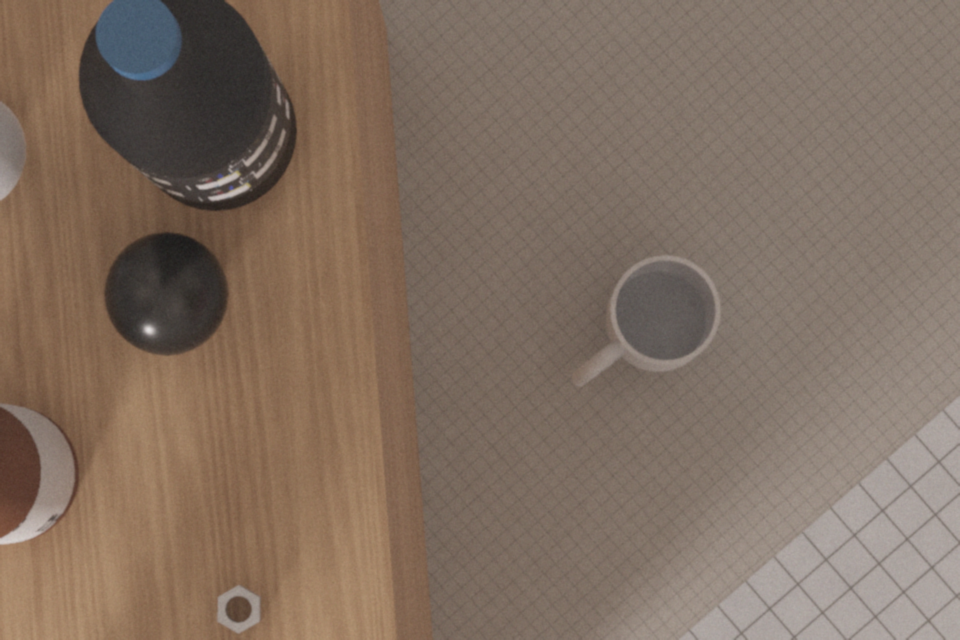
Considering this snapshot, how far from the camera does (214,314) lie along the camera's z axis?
4.528 ft

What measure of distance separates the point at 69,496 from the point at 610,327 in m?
0.581

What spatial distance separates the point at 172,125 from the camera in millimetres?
1208

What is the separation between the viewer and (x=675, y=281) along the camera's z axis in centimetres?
196.3

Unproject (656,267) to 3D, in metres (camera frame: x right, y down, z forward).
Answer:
(0.112, -0.033, 1.926)

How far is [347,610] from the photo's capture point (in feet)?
4.634

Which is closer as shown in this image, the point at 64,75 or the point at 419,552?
the point at 64,75

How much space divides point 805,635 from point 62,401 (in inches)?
59.17

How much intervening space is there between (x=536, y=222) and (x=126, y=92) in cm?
79.8

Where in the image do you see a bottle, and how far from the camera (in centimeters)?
(188, 100), 119.7 centimeters

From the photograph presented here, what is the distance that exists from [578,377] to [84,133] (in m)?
0.542

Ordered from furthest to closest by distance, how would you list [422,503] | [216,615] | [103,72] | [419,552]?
[422,503] → [419,552] → [216,615] → [103,72]

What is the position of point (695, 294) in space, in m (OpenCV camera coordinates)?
(0.139, -0.016, 1.963)

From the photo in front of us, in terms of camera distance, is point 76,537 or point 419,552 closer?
point 76,537

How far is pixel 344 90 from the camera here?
1.426 m

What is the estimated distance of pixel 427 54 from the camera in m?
1.978

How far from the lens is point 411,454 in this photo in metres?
1.819

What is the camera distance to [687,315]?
6.437ft

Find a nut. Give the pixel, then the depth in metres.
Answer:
[228, 619], 1.403 metres
